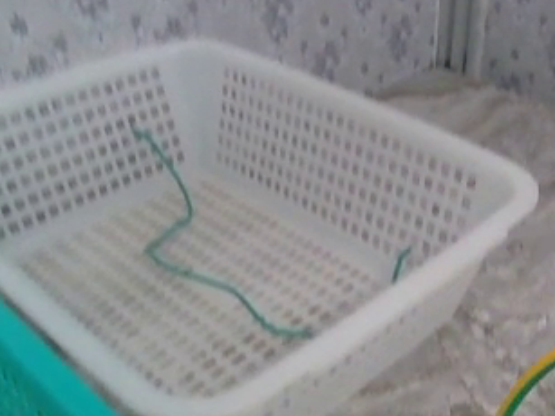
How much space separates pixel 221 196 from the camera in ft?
1.94

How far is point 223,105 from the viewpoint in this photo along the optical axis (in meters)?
0.60

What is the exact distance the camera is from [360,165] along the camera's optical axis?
49.8 centimetres

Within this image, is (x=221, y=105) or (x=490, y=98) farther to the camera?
(x=490, y=98)

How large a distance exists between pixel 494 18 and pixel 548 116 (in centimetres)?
17.1

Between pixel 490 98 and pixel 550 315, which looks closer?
pixel 550 315

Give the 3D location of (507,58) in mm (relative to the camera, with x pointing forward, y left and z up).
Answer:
(820, -267, 173)

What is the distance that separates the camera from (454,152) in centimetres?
43.6

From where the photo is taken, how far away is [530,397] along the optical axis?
1.293 ft

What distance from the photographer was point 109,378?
0.29m

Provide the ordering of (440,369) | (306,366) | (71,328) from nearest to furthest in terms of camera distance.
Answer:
(306,366)
(71,328)
(440,369)

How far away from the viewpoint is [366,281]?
1.598 feet

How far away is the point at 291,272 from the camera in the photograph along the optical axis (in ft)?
1.64

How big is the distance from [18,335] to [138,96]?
303 mm

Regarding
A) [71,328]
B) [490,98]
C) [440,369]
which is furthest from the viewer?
[490,98]

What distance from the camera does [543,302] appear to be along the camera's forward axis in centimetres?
46.3

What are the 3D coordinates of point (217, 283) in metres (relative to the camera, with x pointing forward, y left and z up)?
(0.493, 0.040, -0.052)

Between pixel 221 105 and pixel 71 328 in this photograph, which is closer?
pixel 71 328

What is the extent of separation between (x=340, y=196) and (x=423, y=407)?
0.18 metres

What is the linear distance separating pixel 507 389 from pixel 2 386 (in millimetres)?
269

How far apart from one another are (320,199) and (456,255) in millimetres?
199

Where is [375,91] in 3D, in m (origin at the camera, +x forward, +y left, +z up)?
(0.807, -0.111, 0.129)

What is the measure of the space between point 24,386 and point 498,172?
0.28 m
